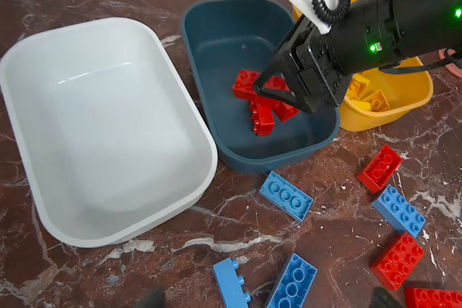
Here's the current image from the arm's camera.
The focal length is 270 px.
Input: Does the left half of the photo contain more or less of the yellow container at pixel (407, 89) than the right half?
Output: Less
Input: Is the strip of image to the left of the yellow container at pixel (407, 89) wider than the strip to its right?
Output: Yes
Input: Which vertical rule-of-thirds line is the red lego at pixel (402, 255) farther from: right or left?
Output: Left
